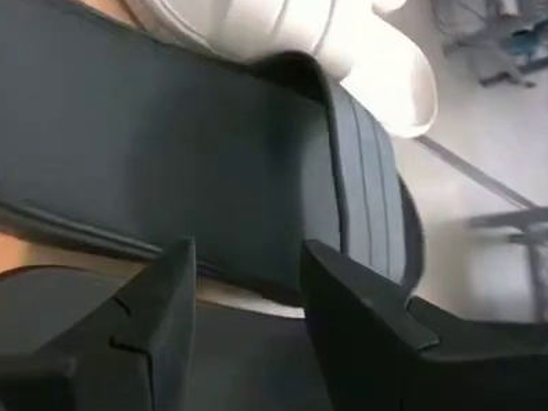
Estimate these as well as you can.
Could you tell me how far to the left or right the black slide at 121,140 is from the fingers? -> 4.5 cm left
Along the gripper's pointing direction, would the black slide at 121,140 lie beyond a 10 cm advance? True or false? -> false
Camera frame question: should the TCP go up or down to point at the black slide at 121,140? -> up
